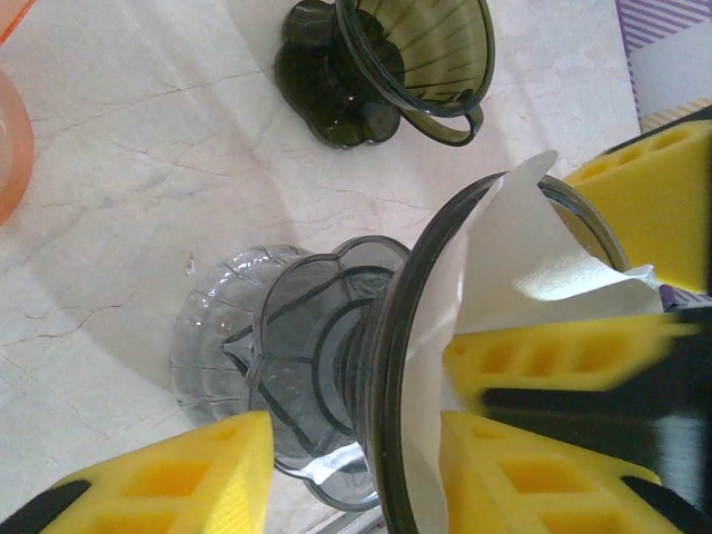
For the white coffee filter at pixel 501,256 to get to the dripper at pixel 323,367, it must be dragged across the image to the left.
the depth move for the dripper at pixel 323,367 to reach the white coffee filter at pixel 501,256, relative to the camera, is closer
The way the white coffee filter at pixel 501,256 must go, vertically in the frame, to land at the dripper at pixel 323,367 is down.
